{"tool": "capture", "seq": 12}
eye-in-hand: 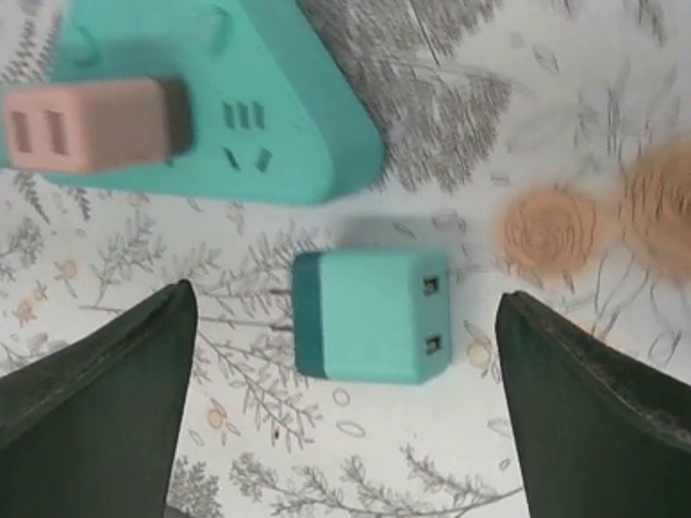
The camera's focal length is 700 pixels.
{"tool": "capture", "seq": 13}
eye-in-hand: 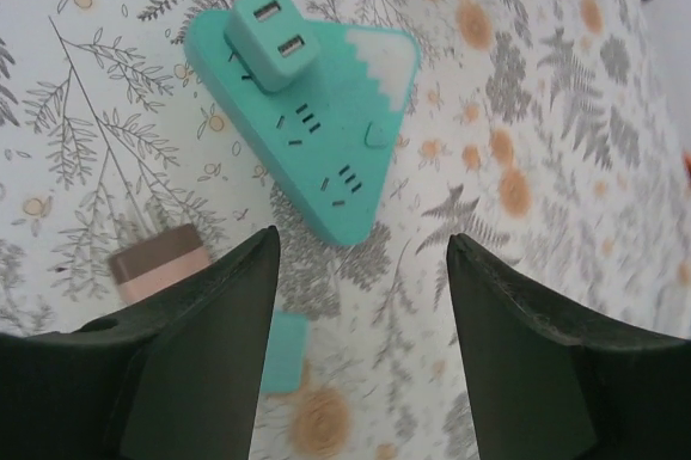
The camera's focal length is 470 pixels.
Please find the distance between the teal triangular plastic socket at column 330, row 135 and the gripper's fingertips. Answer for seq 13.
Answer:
0.126 metres.
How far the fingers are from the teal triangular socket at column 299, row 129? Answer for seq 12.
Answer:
Close to 0.080 metres.
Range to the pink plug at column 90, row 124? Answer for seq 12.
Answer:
0.201 metres, roughly.
